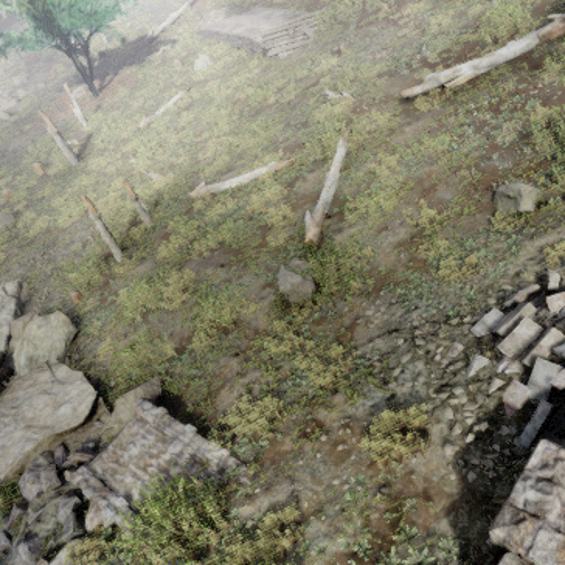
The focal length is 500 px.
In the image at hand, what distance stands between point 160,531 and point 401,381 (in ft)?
15.0

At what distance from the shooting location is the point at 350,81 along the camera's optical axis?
19.9 meters

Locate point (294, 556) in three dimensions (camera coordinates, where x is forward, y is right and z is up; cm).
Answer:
(695, 19, -390)

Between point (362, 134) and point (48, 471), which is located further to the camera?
point (362, 134)

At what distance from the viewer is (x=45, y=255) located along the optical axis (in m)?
20.5

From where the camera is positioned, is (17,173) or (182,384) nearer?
(182,384)

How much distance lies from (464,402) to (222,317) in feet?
20.5

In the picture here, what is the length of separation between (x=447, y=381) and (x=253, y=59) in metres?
25.8

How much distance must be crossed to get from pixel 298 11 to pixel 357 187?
70.9 ft

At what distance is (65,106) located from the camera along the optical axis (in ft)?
127

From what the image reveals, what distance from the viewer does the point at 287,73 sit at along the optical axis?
24.4 m

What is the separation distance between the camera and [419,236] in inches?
452

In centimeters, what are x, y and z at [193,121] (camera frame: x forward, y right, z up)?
(2526, -430, 792)

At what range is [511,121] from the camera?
1271 cm

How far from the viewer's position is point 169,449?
371 inches

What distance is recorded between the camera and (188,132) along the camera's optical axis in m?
24.3

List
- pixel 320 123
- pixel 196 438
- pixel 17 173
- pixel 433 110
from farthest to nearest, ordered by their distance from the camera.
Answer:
pixel 17 173, pixel 320 123, pixel 433 110, pixel 196 438

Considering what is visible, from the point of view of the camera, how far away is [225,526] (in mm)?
7679

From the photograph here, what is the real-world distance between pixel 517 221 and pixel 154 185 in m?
14.6

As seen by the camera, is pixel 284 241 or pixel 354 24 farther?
pixel 354 24

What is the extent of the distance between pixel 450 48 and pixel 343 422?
522 inches

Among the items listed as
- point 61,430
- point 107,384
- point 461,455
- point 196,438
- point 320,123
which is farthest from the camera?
point 320,123

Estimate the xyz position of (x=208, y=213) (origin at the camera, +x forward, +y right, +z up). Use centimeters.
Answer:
(1620, -229, 219)
